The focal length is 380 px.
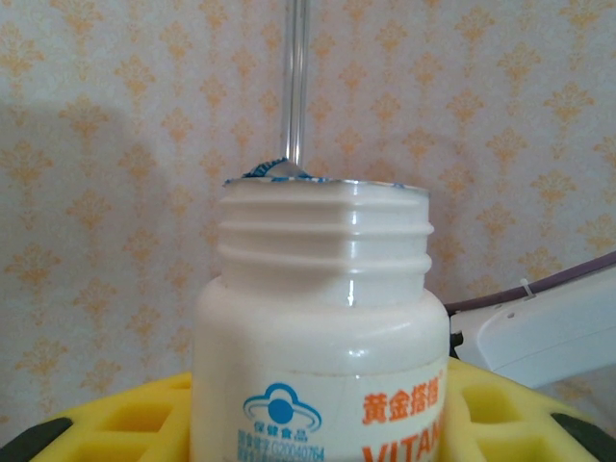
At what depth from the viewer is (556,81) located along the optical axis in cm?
54.8

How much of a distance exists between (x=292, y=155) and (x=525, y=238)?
462 millimetres

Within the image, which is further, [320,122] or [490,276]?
[320,122]

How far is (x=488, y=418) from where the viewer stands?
7.0 centimetres

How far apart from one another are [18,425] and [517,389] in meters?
0.604

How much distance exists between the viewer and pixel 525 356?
0.800ft

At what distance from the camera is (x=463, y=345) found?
0.257 m

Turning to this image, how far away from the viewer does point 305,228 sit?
0.184 feet

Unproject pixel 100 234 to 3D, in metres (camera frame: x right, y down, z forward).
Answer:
(-0.280, 0.003, 0.520)

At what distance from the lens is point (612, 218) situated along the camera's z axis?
534 millimetres

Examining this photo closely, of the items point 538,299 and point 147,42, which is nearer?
point 538,299

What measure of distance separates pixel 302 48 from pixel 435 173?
369 mm

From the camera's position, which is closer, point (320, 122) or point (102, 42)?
point (102, 42)

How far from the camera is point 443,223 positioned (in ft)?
2.189

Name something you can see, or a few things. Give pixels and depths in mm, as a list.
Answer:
- white pill bottle (318, 337): 53 mm

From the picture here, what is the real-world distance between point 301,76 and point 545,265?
56.4 centimetres

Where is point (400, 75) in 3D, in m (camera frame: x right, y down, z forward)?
(0.174, -0.279, 0.673)

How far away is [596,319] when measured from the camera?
22.9 centimetres
